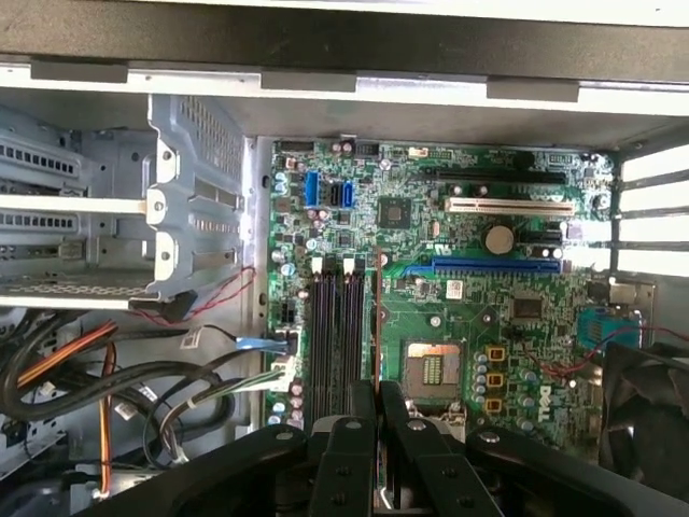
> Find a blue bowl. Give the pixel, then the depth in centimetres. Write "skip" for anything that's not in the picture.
skip
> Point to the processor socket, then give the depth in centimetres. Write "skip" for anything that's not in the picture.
431,367, 31 centimetres
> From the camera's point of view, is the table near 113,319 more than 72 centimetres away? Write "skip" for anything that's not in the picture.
skip
